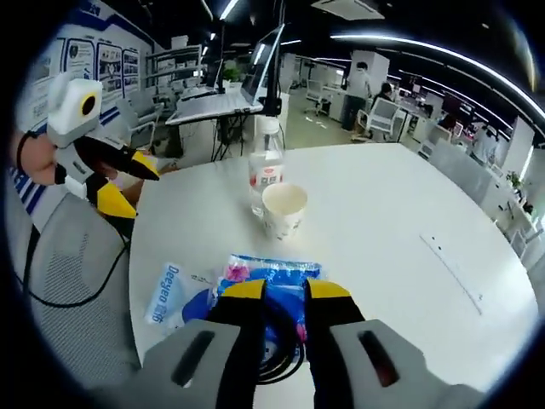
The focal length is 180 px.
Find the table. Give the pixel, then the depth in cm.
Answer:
[426, 221], 35.5 cm

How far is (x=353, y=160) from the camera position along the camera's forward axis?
0.565 metres

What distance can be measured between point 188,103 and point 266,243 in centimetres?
61.0

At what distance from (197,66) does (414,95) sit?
15.542ft

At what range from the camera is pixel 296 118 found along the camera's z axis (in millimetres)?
3622

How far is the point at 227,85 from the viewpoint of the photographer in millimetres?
2021

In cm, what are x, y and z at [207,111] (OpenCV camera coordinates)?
(-19.5, -23.2, 40.5)

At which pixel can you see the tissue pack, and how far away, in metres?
[272,272], 0.220 metres

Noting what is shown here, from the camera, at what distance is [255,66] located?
18.19 inches

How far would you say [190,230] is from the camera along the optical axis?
0.961 feet

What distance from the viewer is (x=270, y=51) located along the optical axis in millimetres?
337

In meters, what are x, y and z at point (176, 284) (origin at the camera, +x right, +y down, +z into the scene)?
(-0.147, 0.120, 0.201)

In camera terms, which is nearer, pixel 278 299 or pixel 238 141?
pixel 278 299

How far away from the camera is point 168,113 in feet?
7.575

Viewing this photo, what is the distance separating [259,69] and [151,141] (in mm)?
1638

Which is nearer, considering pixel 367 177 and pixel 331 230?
pixel 331 230

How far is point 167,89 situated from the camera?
3127 millimetres

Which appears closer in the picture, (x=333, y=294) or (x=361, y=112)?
(x=333, y=294)

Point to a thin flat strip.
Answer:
(452, 273)

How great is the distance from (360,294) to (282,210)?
0.175 meters
